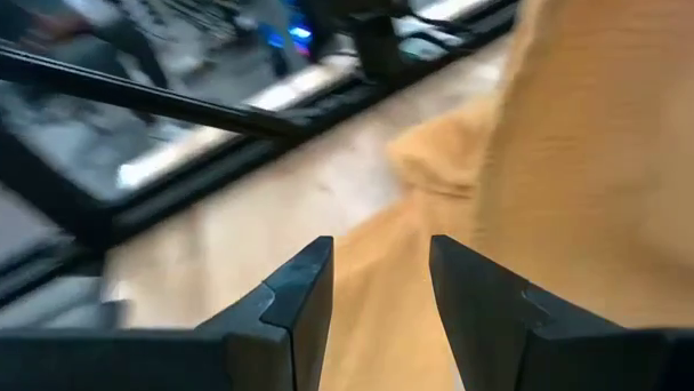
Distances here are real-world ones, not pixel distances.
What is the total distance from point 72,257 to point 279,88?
1.086ft

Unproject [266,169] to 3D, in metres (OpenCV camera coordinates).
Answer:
(-0.087, -0.028, 0.402)

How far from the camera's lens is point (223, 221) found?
0.363 metres

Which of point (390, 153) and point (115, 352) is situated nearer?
point (115, 352)

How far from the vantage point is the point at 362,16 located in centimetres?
37.8

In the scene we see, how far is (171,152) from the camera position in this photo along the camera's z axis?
493 mm

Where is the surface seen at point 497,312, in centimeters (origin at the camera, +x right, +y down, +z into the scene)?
(2.8, 2.2, 6.9)

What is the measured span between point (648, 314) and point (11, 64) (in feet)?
1.459

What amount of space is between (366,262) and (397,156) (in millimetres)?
111

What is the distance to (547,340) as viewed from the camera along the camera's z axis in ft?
0.183

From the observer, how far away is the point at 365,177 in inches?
13.33

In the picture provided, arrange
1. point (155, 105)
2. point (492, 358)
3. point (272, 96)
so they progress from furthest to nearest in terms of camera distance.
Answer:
point (272, 96)
point (155, 105)
point (492, 358)

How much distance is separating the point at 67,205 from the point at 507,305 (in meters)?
0.409

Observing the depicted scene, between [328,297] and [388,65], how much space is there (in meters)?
0.369

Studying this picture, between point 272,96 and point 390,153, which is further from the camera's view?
point 272,96

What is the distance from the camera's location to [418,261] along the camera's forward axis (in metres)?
0.257

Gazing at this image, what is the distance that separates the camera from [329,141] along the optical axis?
1.319 feet

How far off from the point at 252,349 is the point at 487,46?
0.477 m

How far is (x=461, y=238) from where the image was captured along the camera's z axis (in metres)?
0.257

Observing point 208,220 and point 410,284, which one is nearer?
point 410,284

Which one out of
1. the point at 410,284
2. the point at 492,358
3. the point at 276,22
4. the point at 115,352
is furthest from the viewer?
the point at 276,22

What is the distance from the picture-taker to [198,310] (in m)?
0.291

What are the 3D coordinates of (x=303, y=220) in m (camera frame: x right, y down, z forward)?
(-0.038, 0.021, 0.326)
